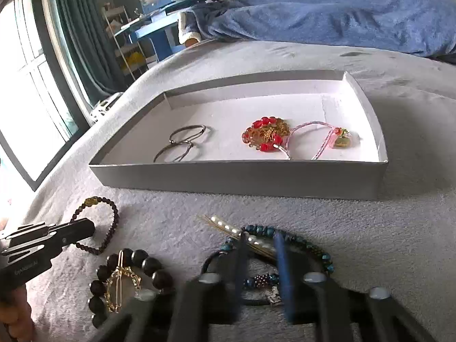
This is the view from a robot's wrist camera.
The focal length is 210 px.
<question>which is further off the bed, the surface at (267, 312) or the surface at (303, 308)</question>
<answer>the surface at (303, 308)</answer>
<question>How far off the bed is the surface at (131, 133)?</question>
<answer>0.019m</answer>
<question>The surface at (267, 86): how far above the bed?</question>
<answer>0.016m</answer>
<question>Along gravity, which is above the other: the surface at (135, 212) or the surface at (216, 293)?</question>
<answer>the surface at (216, 293)</answer>
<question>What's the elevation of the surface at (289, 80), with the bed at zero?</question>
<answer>0.024m</answer>
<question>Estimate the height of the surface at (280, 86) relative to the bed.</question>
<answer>0.015m</answer>
